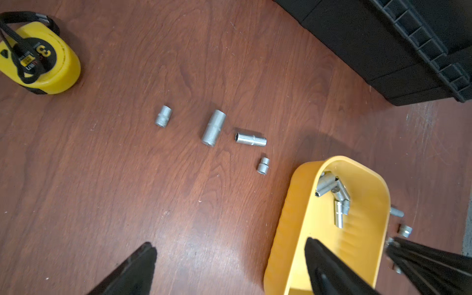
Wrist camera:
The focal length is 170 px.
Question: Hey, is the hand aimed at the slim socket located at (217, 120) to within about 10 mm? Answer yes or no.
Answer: No

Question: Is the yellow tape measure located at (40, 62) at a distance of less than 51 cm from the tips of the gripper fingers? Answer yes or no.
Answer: Yes

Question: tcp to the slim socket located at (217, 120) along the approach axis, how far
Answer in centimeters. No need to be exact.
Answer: 16 cm along the approach axis.

